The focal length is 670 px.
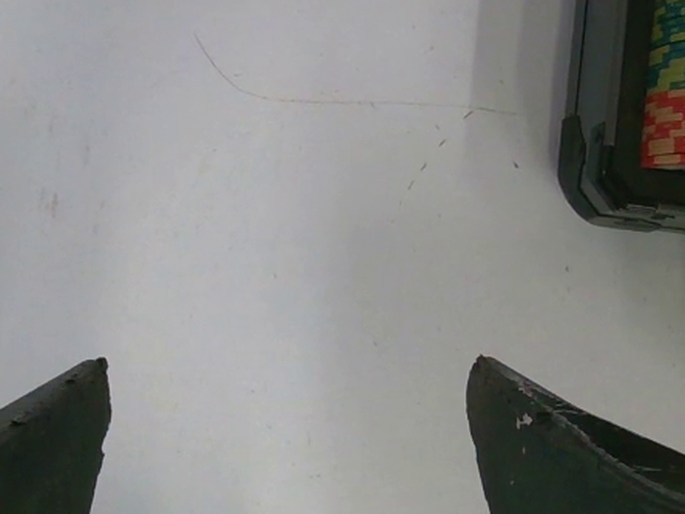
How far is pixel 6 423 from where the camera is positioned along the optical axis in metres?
0.098

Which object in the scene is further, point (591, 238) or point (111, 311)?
point (591, 238)

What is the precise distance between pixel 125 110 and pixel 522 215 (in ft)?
0.656

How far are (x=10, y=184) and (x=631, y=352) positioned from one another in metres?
0.314

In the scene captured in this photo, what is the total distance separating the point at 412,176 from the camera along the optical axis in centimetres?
33.1

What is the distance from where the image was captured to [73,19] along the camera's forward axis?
313mm

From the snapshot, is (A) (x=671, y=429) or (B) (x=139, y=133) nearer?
(B) (x=139, y=133)

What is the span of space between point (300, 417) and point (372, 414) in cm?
3.5

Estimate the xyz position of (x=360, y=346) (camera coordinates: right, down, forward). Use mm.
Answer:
(8, 44, 322)

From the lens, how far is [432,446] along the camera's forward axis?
323 millimetres

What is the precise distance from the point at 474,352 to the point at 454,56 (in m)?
0.147

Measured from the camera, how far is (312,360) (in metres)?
0.318

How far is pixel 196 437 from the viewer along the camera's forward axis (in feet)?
1.010

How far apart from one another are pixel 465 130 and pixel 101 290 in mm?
193

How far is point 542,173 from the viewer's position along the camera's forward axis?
13.39 inches

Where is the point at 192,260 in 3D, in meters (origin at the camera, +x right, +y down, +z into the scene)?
(-0.072, 0.002, 0.313)

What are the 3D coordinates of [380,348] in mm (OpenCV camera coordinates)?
(18, 44, 323)

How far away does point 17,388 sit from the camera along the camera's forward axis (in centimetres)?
29.8

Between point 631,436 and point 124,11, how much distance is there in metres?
0.301

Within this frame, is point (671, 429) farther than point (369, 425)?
Yes

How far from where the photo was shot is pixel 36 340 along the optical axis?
300 mm
